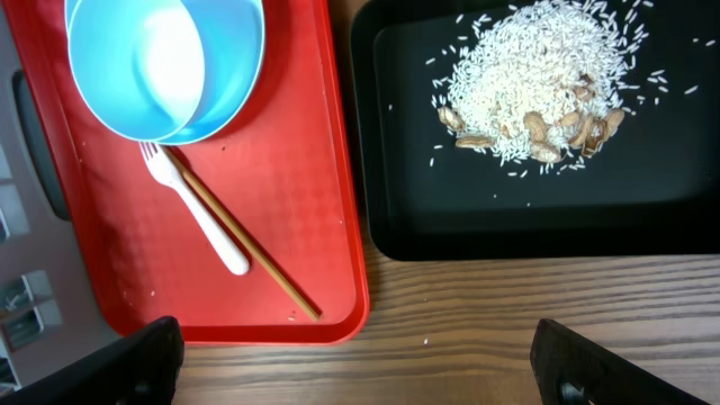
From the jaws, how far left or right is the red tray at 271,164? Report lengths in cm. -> 7.6 to the left
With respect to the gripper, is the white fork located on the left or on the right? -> left
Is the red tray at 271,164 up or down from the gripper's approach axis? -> down
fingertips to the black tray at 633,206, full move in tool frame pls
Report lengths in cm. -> 20.4 to the right / 4.3 down / 17.2 forward
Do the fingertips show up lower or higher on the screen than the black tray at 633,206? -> lower
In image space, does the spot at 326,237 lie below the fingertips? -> no
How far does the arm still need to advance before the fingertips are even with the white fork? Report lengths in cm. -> 24.0
